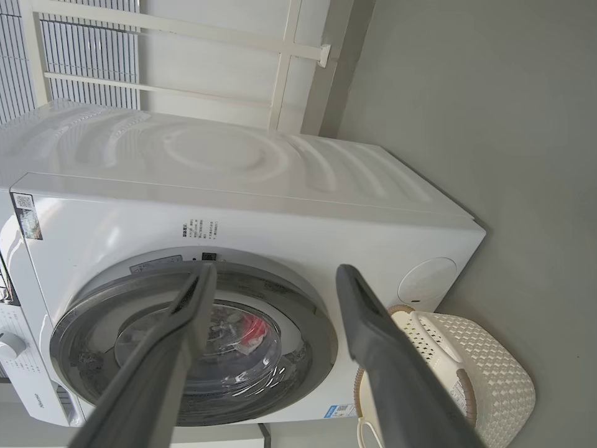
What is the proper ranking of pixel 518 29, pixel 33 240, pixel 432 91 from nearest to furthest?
pixel 33 240 → pixel 518 29 → pixel 432 91

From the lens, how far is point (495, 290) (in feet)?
1.70

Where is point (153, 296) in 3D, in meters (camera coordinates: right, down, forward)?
(-0.207, 0.103, 0.413)

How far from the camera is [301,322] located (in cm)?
51.9

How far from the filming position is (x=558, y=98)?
0.45m

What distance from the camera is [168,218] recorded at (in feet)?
1.34

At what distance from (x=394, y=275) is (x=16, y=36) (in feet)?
5.29

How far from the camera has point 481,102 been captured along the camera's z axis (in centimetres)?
59.1

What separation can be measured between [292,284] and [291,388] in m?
0.28

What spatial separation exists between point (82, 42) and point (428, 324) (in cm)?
149.7

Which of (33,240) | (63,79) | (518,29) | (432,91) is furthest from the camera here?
(63,79)

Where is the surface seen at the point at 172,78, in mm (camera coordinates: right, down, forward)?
(-513, -591, 1244)

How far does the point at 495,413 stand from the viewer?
1.335 feet

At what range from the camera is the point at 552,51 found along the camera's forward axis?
0.47 meters

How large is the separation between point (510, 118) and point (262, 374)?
2.173 feet

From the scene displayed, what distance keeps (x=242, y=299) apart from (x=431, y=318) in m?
0.31

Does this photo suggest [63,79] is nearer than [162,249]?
No

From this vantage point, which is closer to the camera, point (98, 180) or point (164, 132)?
point (98, 180)

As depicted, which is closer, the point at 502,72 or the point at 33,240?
the point at 33,240

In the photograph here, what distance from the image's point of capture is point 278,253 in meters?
0.48

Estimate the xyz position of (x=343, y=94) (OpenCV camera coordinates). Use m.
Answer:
(0.161, -0.472, 1.183)

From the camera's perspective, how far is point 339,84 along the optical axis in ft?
3.82

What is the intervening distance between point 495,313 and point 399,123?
1.708ft
